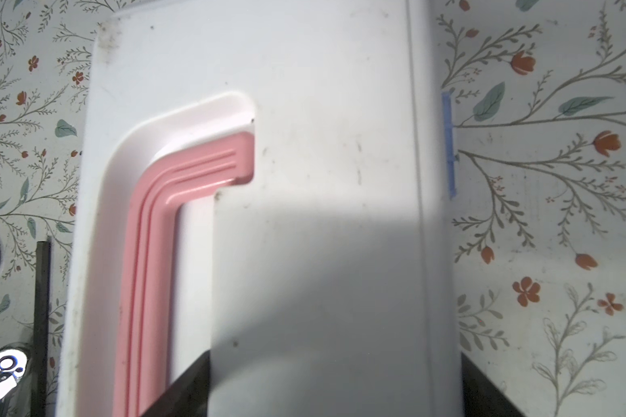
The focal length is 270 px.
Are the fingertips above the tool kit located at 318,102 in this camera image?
No.
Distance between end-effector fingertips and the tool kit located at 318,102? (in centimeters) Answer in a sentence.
It's 8.3 centimeters.
